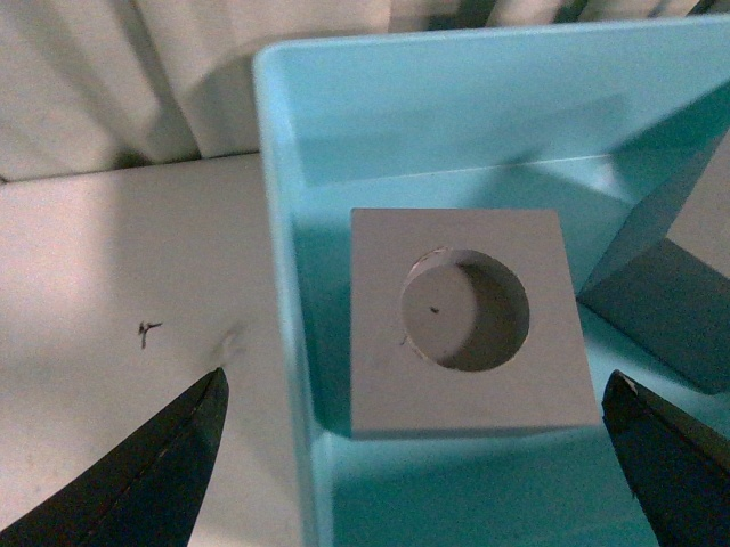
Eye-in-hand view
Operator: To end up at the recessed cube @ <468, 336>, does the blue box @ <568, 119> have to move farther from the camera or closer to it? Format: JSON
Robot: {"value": "closer"}
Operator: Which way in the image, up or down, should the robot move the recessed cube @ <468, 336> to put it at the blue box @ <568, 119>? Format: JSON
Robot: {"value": "up"}
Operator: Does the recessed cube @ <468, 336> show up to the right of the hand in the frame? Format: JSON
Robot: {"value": true}
